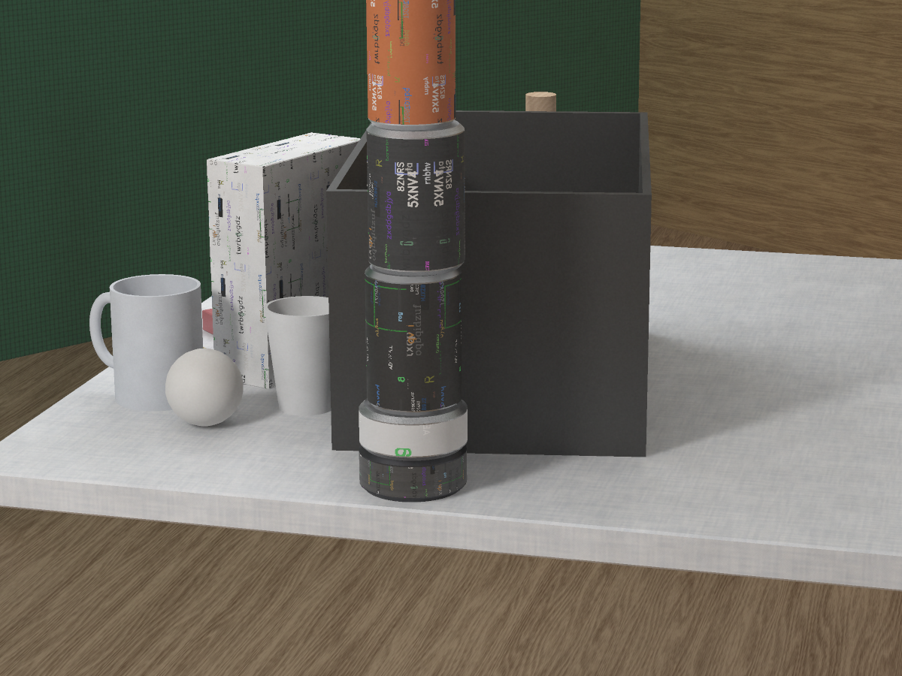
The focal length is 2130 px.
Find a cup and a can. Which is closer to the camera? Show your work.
Cup: pixel (301, 353), depth ≈ 183.3 cm
Can: pixel (413, 433), depth ≈ 162.3 cm
Depths: 162.3 < 183.3
Closer to the camera: can
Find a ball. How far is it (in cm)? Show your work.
Location: (204, 387)
Edge pixels: (176, 414), (231, 360)
Size in the image = √((231 − 176)² + (414 − 360)²) = 77 px
Physical size ≈ 6.6 cm
Depth = focal length × physical size ÷ size in the image = 2130 × 6.6 ÷ 77 = 182.6 cm
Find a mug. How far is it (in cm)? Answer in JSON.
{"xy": [147, 334], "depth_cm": 185.1}
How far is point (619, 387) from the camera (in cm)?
173.1
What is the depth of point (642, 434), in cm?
174.0
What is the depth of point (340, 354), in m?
1.74
